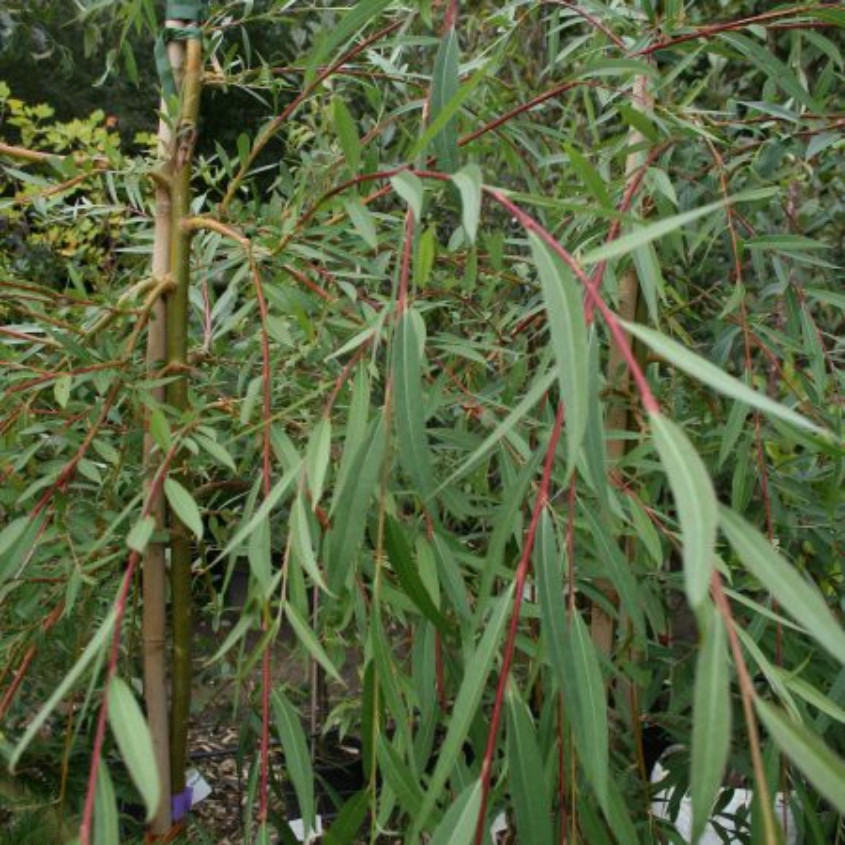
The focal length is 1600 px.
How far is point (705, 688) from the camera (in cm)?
128.2
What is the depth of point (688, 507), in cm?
126.8
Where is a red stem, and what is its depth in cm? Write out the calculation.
Pixel: (265, 489)
Edges: (248, 252), (265, 821)
Apparent span = sqrt((265 - 248)^2 + (821 - 252)^2) = 569 px
True span: about 61.8 cm
Depth = focal length * true span / apparent span = 1600 * 61.8 / 569 = 173.8 cm
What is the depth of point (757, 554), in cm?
131.9
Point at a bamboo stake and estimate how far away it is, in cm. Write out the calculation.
Pixel: (158, 511)
Edges: (153, 832), (169, 21)
Apparent span = sqrt((169 - 153)^2 + (832 - 21)^2) = 811 px
True span: about 115.6 cm
Depth = focal length * true span / apparent span = 1600 * 115.6 / 811 = 228.1 cm
